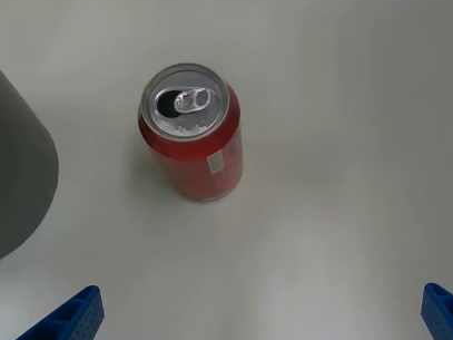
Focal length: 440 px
Planning a pinch grasp on the can: how wide is it?

6.1 cm

Tell me the distance from the viewpoint to the can.

26.7 cm

